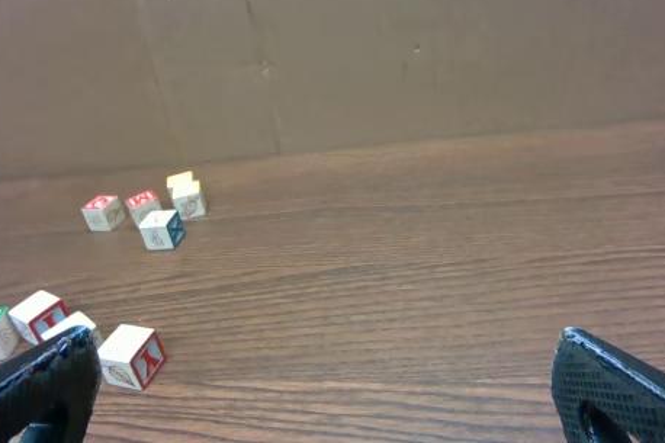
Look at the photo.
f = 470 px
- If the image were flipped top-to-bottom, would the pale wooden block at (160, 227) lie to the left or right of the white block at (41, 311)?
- right
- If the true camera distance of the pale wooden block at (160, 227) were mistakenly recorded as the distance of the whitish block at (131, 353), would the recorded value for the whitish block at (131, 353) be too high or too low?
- too high
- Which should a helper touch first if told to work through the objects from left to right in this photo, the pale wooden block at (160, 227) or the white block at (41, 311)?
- the white block
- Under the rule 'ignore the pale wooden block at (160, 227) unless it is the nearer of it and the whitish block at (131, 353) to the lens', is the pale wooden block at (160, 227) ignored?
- yes
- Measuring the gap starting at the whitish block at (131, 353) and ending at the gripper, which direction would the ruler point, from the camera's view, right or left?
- right
